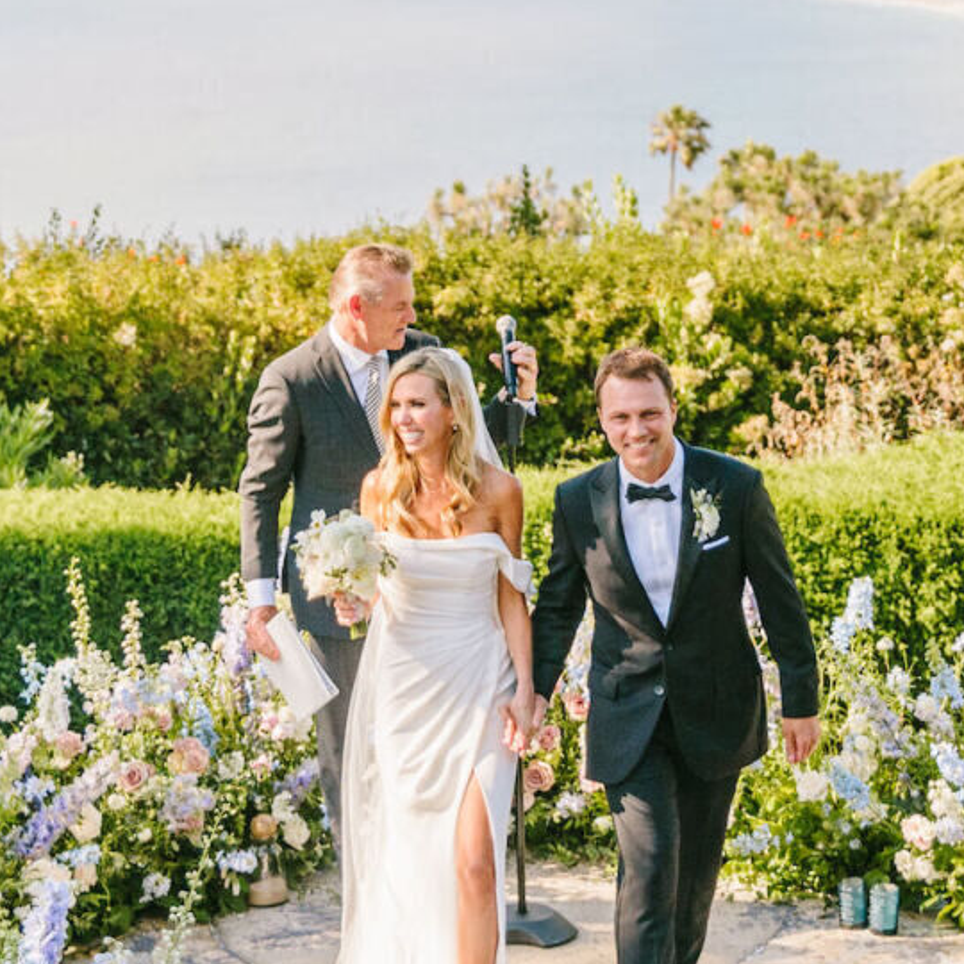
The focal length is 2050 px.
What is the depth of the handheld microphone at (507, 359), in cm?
534.8
